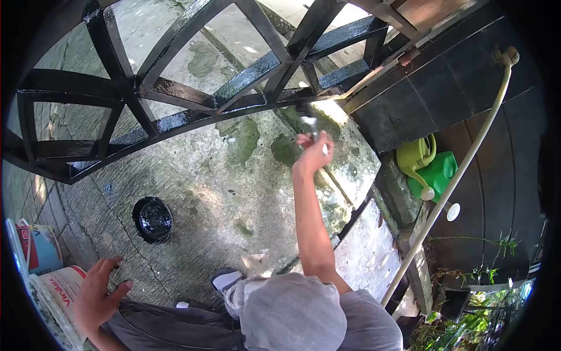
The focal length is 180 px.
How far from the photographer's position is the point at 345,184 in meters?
0.576

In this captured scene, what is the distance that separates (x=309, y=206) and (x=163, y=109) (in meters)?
0.554

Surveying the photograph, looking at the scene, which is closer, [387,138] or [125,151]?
[125,151]

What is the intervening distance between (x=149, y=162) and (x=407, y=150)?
1.018 metres

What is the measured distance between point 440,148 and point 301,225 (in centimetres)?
101.1

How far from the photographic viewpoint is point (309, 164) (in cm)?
40.2

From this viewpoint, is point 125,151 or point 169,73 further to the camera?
point 169,73

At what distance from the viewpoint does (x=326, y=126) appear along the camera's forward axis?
1.891 ft

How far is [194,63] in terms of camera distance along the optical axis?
1.667 ft

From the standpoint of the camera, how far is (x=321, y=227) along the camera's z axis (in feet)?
1.296

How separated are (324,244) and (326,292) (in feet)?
0.774

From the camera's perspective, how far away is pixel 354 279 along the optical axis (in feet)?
2.195

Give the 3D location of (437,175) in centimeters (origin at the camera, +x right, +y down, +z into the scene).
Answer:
(71.0, 0.1, 56.0)

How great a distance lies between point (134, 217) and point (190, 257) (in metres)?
0.223

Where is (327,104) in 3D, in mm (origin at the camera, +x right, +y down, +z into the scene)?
(174, -246, 580)

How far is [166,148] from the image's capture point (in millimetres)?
492

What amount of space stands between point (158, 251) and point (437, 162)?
1175 mm

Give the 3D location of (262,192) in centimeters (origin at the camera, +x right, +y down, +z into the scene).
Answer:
(-4.7, 5.2, 53.2)

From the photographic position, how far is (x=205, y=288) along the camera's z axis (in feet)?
1.589

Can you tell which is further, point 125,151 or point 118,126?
point 118,126

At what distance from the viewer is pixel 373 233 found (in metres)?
0.767
